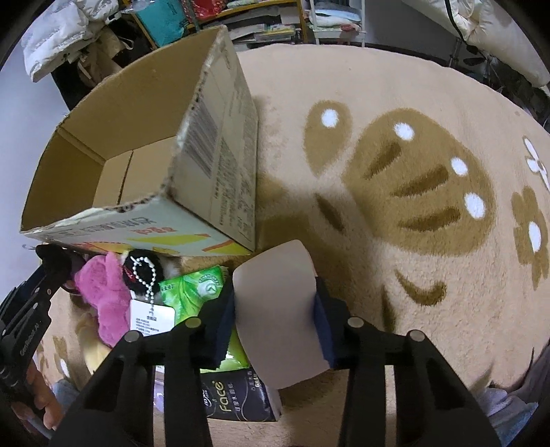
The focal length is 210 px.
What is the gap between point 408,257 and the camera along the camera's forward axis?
13.7cm

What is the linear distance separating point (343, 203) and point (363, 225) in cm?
2.3

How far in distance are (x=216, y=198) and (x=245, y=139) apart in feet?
0.25

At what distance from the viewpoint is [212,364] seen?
62 millimetres

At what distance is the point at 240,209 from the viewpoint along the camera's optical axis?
128mm

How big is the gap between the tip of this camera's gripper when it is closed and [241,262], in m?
0.04

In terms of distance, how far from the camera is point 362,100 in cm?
18.7

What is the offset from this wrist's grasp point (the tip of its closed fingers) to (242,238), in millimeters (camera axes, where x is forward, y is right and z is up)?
(2, -21, 30)

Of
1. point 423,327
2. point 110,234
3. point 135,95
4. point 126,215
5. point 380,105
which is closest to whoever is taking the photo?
point 126,215

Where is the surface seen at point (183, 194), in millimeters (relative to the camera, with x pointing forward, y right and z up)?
(65, -30, 11)

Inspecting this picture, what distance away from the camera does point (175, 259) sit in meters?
0.17

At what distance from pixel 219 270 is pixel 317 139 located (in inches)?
5.55

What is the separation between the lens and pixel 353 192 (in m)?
0.16

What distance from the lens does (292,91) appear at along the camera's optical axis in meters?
0.21

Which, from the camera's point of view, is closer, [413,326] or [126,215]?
[126,215]

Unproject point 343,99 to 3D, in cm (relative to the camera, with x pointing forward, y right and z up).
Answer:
(19.1, 7.5, 13.9)

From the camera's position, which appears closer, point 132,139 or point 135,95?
point 135,95

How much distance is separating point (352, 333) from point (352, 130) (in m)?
0.18

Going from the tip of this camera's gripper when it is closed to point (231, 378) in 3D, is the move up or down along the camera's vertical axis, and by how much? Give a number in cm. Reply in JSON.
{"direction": "down", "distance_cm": 6.7}

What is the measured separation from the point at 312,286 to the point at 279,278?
0.058ft

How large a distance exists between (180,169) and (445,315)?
19.4 cm

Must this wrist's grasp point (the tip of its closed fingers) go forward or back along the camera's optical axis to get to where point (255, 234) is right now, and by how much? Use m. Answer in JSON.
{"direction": "forward", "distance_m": 0.035}

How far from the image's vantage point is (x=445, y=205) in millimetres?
140

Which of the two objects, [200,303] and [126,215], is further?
[200,303]

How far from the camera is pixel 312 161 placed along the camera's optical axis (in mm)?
175

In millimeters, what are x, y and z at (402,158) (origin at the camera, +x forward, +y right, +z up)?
(159, 116, 63)

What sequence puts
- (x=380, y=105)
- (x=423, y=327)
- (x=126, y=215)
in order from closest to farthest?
1. (x=126, y=215)
2. (x=423, y=327)
3. (x=380, y=105)
